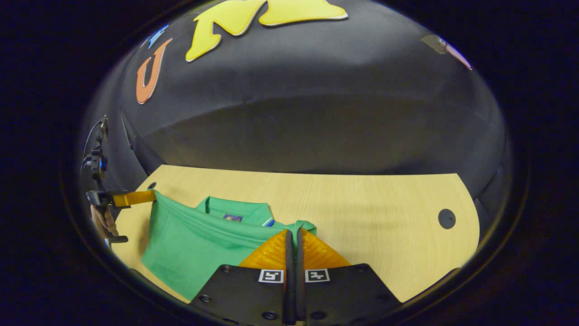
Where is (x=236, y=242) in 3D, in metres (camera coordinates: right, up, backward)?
(-0.078, -0.125, -0.174)

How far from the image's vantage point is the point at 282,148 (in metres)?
0.291

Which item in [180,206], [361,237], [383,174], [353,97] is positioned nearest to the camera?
[361,237]

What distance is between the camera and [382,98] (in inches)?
6.94

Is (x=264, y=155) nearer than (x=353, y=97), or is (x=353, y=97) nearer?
(x=353, y=97)

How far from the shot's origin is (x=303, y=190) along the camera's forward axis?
27.4cm

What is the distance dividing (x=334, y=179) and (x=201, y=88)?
0.366m

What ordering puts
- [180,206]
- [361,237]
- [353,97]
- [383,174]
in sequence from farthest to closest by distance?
[383,174] → [180,206] → [353,97] → [361,237]

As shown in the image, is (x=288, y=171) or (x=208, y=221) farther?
(x=288, y=171)

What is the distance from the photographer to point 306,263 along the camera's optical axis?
3.05 inches

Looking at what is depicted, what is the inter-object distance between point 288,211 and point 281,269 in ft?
0.541

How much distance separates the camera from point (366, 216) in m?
0.195

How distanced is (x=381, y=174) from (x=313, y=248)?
0.268m

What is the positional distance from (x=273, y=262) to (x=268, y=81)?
0.876ft

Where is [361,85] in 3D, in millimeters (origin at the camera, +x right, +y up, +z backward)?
(110, 143, -172)

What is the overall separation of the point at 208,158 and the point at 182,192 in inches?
5.35

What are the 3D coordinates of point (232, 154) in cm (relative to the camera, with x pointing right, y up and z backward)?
(-14.2, 3.4, -33.5)

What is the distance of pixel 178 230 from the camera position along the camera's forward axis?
19.6 cm

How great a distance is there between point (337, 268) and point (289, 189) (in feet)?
0.734

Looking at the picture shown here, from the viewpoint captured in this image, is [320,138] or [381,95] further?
[320,138]

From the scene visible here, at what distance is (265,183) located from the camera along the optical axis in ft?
1.017

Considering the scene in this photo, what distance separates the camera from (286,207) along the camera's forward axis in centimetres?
24.3

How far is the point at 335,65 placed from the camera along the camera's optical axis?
162 mm
